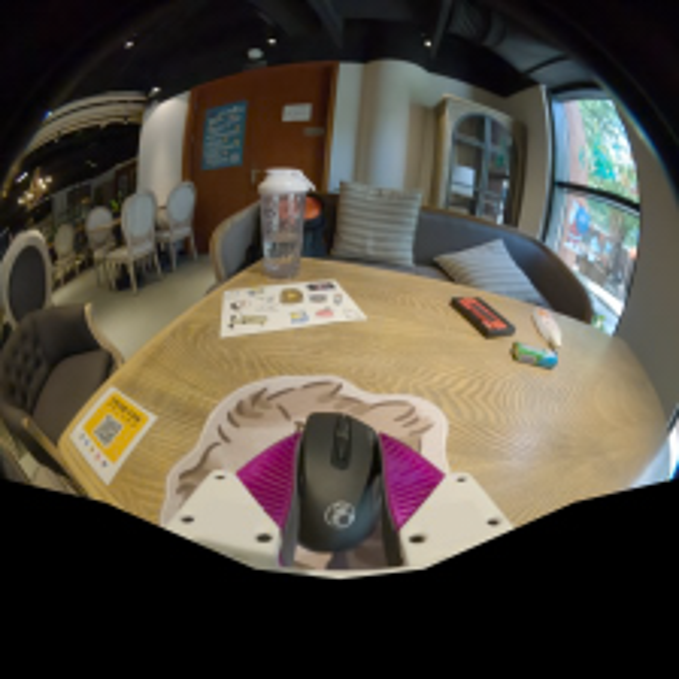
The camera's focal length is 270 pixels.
Is the distance from the camera to pixel (392, 462) greater than the distance to pixel (186, 328)? Reply YES or NO.

NO.

Work out how far pixel (244, 231) is from the camera's viewpoint. No need to be exact.

Approximately 118 cm.

How far away from the viewer does pixel (201, 250) sit? No need to be exact.

Approximately 300 cm.

Measure how far pixel (186, 328) and pixel (201, 250) are from each other. No need to be exact.

Approximately 328 cm.

